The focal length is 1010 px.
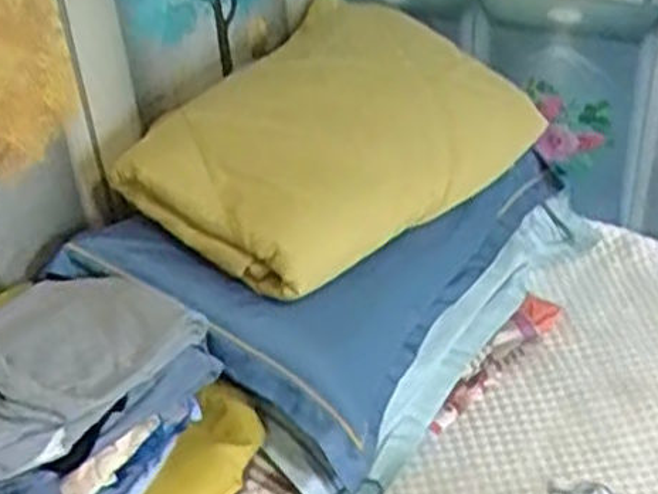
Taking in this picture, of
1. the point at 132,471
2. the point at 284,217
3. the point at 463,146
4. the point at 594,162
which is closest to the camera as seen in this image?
the point at 132,471

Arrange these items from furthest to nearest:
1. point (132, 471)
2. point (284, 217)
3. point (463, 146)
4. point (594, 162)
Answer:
point (594, 162)
point (463, 146)
point (284, 217)
point (132, 471)

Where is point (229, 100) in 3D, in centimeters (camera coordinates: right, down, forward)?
(-11.7, -17.2, 120.5)

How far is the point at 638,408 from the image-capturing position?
1352 millimetres

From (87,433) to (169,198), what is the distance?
11.12 inches

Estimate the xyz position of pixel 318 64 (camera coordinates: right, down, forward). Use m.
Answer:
(-0.013, -0.227, 1.282)

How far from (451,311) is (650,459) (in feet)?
1.055

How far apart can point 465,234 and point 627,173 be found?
349 millimetres

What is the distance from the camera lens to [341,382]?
1248mm

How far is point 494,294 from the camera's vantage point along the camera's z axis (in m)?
1.450

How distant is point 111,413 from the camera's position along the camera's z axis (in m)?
1.064

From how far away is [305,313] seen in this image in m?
1.213

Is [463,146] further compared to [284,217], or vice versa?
[463,146]

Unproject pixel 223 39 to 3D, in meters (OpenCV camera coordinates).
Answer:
(-0.151, -0.297, 1.476)

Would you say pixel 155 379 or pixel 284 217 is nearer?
pixel 155 379

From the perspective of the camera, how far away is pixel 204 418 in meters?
1.214

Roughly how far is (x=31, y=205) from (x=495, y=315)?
647 millimetres

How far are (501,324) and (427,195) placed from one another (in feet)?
0.794

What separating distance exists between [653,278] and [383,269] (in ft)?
1.730

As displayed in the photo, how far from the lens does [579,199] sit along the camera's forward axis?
5.314 ft

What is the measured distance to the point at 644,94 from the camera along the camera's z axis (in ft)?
4.905

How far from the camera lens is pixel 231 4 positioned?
1.452 meters

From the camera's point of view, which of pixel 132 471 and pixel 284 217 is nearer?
pixel 132 471
